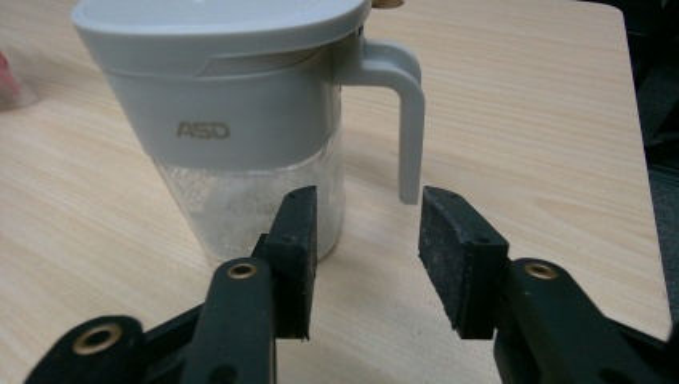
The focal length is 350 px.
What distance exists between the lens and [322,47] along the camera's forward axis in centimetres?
10.5

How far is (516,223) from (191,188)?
0.160 m

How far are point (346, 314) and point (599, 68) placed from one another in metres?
0.301

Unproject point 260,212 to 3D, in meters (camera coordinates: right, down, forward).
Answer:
(-0.031, 0.008, 0.138)

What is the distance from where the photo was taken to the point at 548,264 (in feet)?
0.228

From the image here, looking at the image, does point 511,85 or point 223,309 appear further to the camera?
point 511,85

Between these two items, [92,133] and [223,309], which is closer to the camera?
[223,309]

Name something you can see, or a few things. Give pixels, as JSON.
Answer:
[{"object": "handle", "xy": [404, 120]}]

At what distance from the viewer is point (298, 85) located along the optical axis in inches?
4.12

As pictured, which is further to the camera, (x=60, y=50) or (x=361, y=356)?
(x=60, y=50)

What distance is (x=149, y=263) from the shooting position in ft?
0.577

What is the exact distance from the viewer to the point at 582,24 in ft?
1.149

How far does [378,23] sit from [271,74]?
1.037 feet

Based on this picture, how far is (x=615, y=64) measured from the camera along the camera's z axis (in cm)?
29.4

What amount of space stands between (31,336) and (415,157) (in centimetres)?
18.4

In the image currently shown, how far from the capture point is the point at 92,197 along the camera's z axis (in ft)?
0.688

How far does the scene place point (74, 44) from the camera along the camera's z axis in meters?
0.366

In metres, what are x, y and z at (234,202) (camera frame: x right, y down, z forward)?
(-0.040, 0.004, 0.133)
